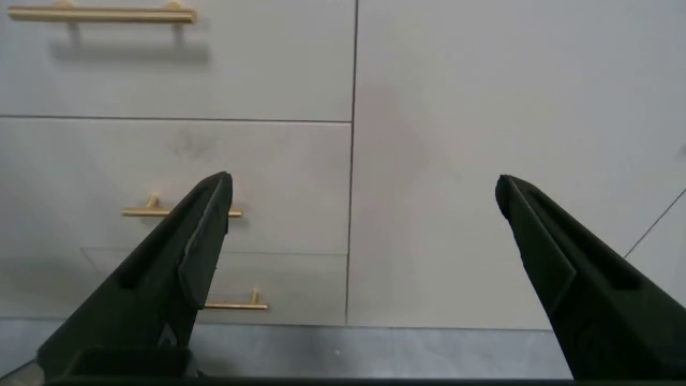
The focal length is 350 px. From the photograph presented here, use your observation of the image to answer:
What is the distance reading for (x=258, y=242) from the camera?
1.733ft

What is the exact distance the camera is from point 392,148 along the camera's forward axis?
399 mm

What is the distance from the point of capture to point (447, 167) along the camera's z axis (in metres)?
0.420

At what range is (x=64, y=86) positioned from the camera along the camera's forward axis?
344mm

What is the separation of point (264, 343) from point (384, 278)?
305mm

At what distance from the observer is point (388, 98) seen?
1.156 feet

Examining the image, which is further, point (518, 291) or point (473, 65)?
point (518, 291)

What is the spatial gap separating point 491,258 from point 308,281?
0.305m

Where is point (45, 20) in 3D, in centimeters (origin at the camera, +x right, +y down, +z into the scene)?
(-24.6, -14.3, 29.0)

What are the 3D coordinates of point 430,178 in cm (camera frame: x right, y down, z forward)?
(11.1, -1.7, 43.2)

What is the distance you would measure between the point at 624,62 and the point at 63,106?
1.818 feet

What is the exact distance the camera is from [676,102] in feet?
1.147

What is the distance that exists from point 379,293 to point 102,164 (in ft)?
1.531

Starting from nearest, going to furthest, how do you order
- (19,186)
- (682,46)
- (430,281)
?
(682,46) → (19,186) → (430,281)

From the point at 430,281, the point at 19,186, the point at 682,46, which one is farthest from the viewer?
the point at 430,281

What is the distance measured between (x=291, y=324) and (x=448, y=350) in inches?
12.85

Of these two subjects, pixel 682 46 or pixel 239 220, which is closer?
pixel 682 46

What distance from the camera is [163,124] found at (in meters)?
0.378

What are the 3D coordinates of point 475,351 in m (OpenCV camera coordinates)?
(0.269, 0.317, 0.692)

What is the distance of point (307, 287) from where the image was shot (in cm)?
61.7

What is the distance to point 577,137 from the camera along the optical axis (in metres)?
0.385

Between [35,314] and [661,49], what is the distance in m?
1.115

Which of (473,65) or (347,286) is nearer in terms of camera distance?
(473,65)
